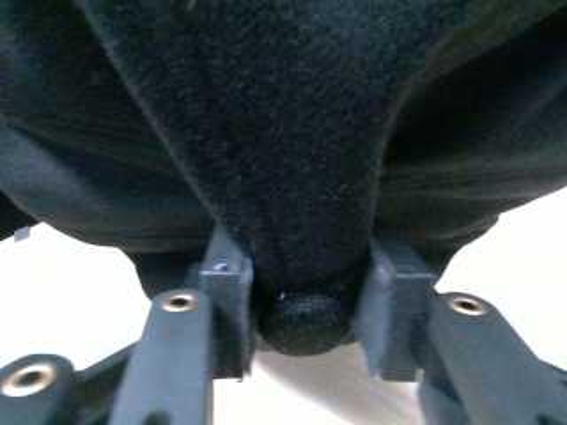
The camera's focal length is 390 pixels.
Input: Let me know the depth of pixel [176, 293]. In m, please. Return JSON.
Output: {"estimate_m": 0.07}
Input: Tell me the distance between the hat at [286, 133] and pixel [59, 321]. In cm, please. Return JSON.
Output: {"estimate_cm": 35}
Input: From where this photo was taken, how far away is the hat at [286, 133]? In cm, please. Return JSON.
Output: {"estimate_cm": 6}
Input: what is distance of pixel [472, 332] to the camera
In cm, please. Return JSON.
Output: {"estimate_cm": 6}
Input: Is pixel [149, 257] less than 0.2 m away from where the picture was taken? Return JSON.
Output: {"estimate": true}
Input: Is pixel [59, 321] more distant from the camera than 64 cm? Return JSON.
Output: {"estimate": false}
